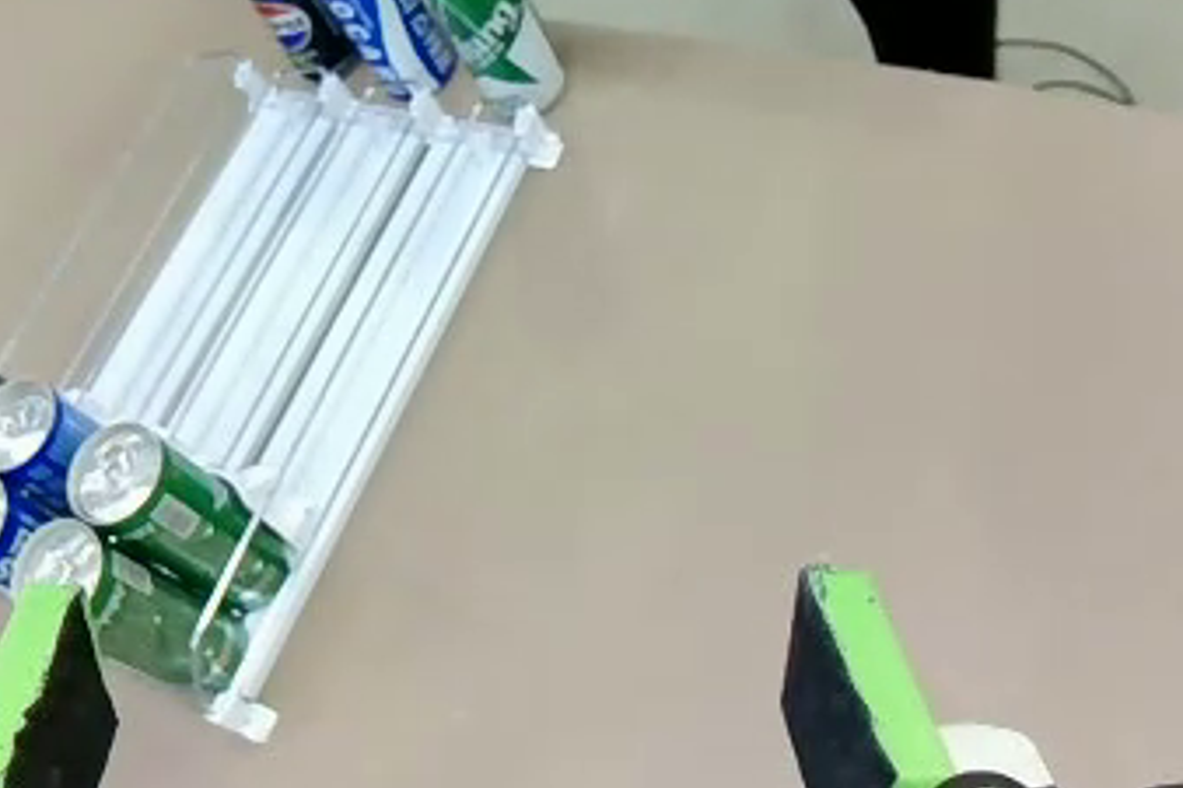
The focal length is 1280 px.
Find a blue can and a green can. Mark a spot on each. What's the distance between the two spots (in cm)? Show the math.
Blue can: pixel (33, 432), depth ≈ 59.1 cm
Green can: pixel (159, 506), depth ≈ 55.3 cm
Difference in the image plane ≈ 7.8 cm
Depth difference = 59.1 - 55.3 = 3.8 cm
Straight-line distance = √(difference in the image plane² + depth difference²) = √(7.8² + 3.8²) = 8.7 cm
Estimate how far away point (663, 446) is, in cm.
62.4
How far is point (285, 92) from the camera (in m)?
0.85
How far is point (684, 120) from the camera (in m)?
0.73
